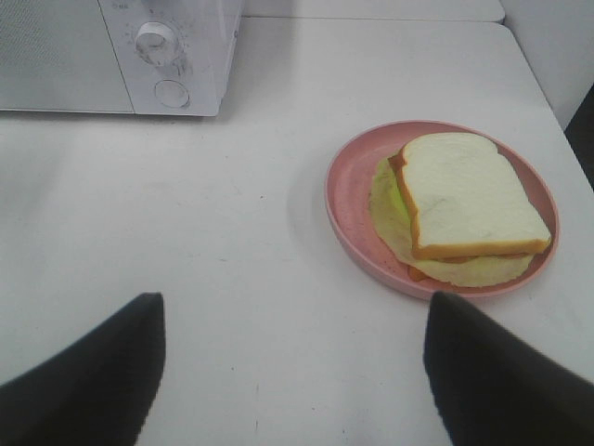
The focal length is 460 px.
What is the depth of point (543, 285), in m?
0.404
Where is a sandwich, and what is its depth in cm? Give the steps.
Pixel: (452, 213)
Edge pixels: (411, 141), (493, 284)
Size in pixels = √((493 − 411)² + (284 − 141)²) = 165 px
Physical size ≈ 14.8 cm
Distance = focal length × physical size / size in pixels = 460 × 14.8 / 165 = 41.3 cm
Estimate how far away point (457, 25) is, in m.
0.674
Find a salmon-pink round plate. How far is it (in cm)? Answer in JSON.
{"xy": [351, 171], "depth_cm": 47.1}
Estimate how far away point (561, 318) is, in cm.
38.5
